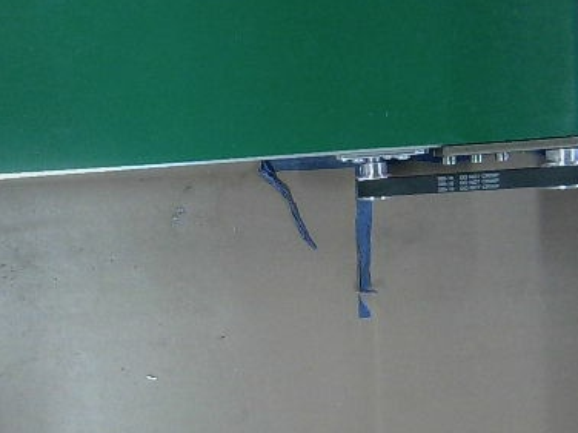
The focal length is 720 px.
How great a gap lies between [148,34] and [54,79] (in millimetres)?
55

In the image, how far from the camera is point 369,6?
37.7 cm

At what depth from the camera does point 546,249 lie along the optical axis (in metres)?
0.458

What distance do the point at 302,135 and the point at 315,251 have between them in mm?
100

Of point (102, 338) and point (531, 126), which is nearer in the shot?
point (531, 126)

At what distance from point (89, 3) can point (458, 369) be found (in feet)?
1.024

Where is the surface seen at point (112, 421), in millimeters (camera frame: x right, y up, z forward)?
(-114, -133, 459)

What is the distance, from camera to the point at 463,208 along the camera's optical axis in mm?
455

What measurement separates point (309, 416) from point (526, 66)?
0.250 m

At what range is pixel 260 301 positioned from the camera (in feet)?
1.496

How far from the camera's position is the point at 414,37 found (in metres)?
0.378

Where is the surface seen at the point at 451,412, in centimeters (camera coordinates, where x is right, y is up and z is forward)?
(10.5, -12.7, 46.3)

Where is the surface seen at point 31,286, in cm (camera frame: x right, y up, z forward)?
(-16.4, -4.5, 45.3)

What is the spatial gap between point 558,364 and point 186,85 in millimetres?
293

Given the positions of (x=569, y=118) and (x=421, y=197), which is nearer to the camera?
(x=569, y=118)

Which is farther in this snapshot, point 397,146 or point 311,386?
point 311,386

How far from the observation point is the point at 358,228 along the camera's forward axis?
1.491 feet

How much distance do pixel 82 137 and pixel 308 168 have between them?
143 mm

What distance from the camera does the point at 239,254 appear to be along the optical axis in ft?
1.489

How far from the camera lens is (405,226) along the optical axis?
17.91 inches

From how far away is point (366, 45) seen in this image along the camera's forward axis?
378 mm
